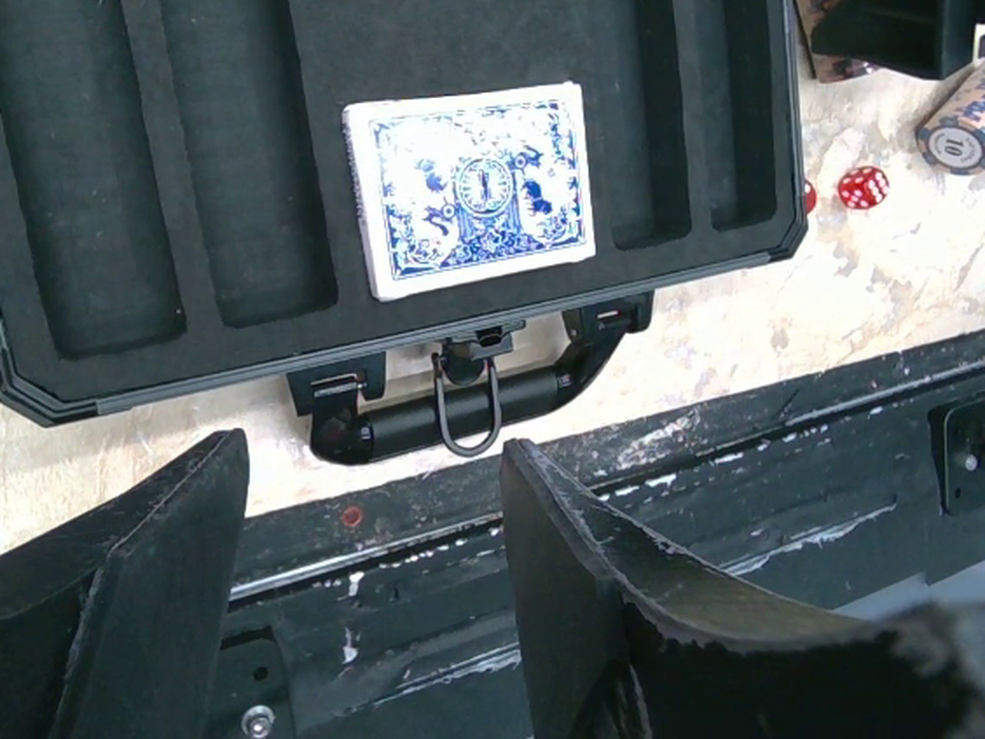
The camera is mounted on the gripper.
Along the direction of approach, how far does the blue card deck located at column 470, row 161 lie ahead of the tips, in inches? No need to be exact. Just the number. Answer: 6
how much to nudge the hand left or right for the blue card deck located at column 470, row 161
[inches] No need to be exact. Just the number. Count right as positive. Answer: 1
